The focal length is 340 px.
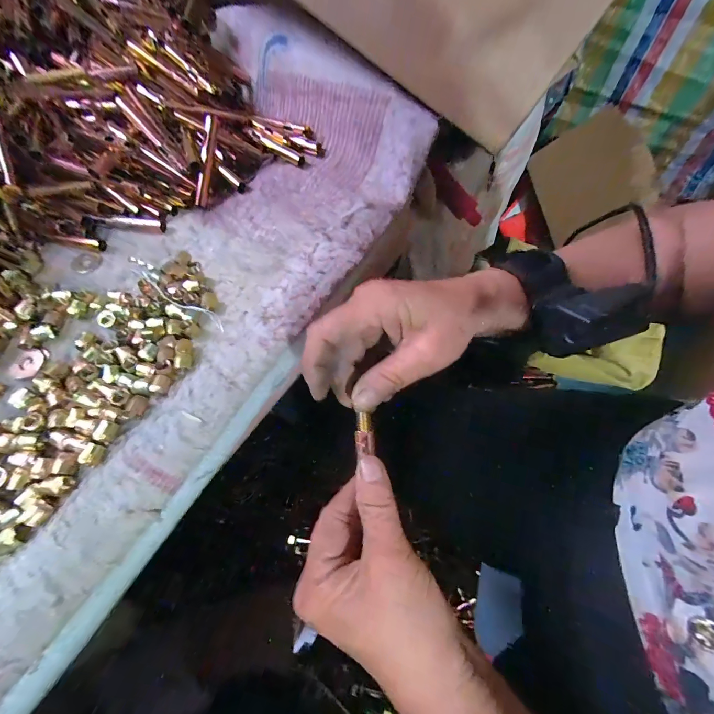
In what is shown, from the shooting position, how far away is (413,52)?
1.144 ft

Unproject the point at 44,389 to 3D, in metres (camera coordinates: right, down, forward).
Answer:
(-0.219, 0.023, 0.241)

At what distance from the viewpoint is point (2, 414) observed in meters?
0.242

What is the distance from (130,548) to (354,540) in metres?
0.132

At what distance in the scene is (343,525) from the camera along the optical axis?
19.5cm

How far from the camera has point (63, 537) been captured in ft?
0.640

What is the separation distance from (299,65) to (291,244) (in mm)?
196

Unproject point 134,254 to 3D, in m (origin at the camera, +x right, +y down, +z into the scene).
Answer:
(-0.205, -0.094, 0.318)

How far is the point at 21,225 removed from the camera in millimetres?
313

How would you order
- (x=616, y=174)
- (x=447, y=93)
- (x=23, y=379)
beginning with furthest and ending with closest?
(x=616, y=174)
(x=447, y=93)
(x=23, y=379)

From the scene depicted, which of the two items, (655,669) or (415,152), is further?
(415,152)

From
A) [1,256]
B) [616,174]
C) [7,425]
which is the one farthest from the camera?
[616,174]

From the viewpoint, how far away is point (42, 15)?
0.334 meters

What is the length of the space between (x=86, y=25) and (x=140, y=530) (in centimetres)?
47.7

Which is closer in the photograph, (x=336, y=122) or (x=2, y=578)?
(x=2, y=578)

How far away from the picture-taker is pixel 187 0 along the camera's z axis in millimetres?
367

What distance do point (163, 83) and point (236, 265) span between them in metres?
0.219

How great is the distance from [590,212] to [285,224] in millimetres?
1060

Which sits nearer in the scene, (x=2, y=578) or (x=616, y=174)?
(x=2, y=578)

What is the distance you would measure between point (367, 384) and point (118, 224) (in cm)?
30.2

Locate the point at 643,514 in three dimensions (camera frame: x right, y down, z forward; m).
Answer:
(0.174, 0.096, 0.210)

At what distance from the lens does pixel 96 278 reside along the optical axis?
305mm

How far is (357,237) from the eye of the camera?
315 millimetres
